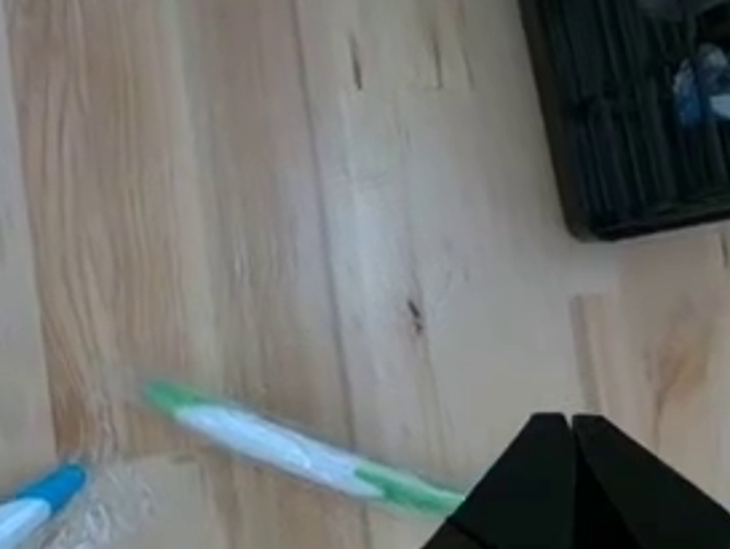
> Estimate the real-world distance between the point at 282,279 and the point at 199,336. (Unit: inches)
approx. 1 in
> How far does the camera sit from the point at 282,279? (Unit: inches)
approx. 10 in
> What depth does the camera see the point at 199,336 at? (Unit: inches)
approx. 10 in
